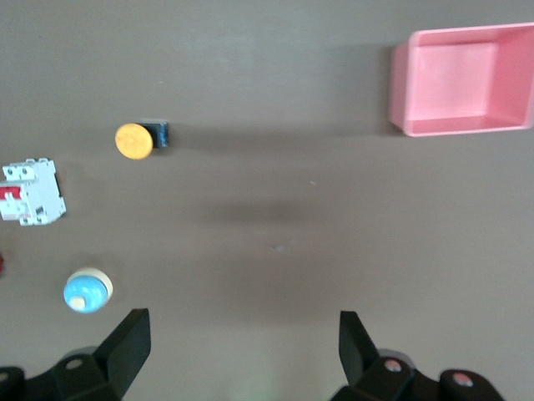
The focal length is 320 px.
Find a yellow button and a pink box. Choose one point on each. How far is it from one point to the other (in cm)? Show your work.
Yellow button: pixel (134, 142), depth ≈ 35.4 cm
Pink box: pixel (462, 79), depth ≈ 41.6 cm
Gap in the image plane ≈ 41.1 cm
Depth gap = 41.6 − 35.4 = 6.2 cm
Straight-line distance = √(gap in the image plane² + depth gap²) = √(41.1² + 6.2²) = 41.6 cm
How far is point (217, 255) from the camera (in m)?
0.487
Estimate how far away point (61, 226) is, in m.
0.464
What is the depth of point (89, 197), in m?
0.451
